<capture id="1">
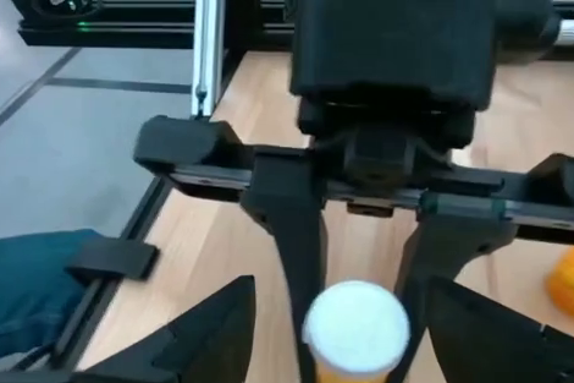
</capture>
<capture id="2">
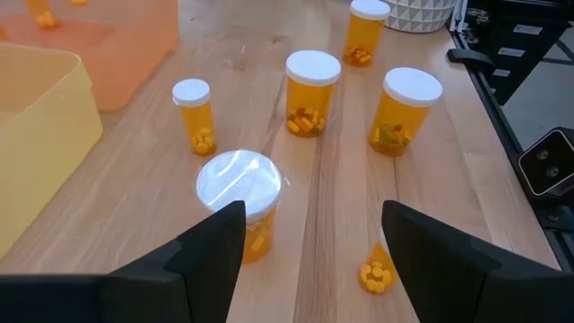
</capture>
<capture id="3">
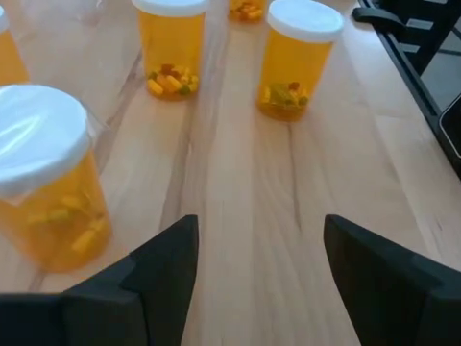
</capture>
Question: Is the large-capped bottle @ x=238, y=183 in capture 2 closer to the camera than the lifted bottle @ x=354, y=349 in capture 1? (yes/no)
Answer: no

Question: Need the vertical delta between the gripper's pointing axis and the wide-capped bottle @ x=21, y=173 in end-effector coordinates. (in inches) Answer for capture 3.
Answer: 1 inch up

